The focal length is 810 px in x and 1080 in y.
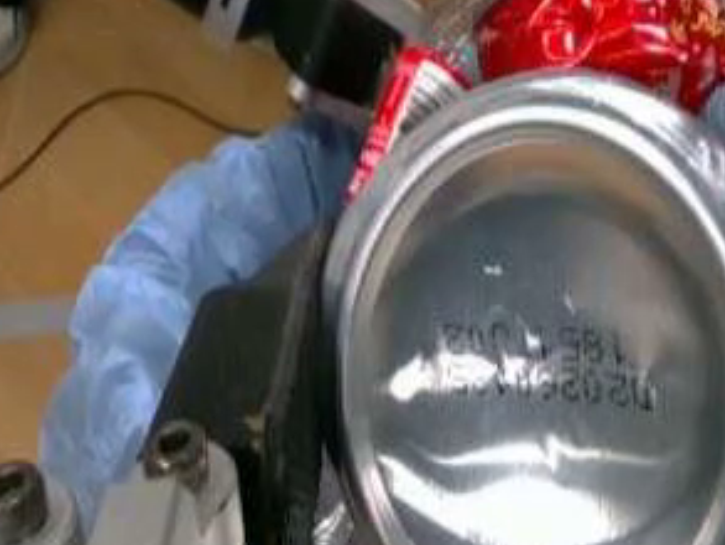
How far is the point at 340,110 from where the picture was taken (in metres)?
0.284

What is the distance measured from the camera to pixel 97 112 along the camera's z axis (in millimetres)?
1443

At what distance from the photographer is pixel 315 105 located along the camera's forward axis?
0.281 metres

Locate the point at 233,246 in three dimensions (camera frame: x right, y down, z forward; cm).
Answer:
(-4.2, -0.6, 26.8)

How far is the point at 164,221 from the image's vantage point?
0.252 meters

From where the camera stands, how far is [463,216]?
10.7 cm

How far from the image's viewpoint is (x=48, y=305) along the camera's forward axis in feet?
4.103

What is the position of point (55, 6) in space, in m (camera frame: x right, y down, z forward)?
(-0.580, -0.380, 1.572)

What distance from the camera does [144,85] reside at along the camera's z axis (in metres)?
1.473

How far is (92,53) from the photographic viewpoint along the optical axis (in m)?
1.511

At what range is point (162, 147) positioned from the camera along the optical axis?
4.605 ft

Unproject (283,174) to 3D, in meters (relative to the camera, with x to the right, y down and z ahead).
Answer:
(-0.027, -0.025, 0.279)
